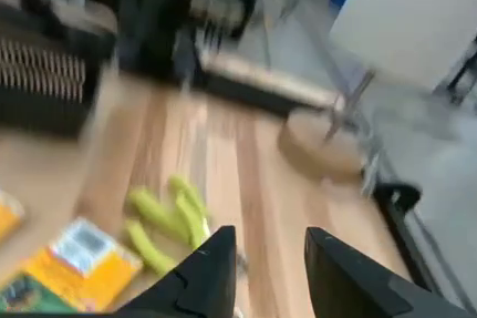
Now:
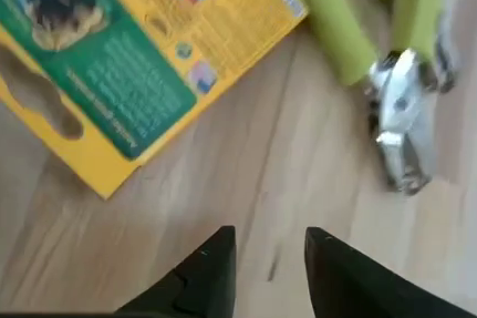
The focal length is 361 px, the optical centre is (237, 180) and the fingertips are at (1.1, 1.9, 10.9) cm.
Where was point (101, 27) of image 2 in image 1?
[37, 299]
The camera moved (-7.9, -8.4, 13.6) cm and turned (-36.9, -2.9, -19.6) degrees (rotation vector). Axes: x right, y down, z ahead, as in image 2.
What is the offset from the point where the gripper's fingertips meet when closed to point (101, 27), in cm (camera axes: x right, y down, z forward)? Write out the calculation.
In image 1: (37, 299)
Lens distortion: small
Without the rotation = (37, 299) rotated by (36.9, 2.9, 19.6) degrees = (62, -13)
Shift in y = -13 - 27 = -40 px
Pixels from centre = -13 - 180 = -193 px
Depth = (focal length · move down - pixels from centre · move ahead) / shift = (361 · (-8.4) - (-193) · 13.6) / (-40) = (-3032.4 - (-2624.8)) / (-40) = -407.6 / (-40) = 10.2 cm
Right of the camera = (x - centre x) · depth / focal length = (101 - 237) · 10.2 / 361 = -3.8 cm
Down from the camera = (y - centre y) · depth / focal length = (27 - 180) · 10.2 / 361 = -4.3 cm
Offset = (right, down, depth) - fingertips = (-3.8, -4.3, 10.2) - (1.1, 1.9, 10.9) = (-4.9, -6.2, -0.7) cm
Would the fingertips close on that exact spot? no
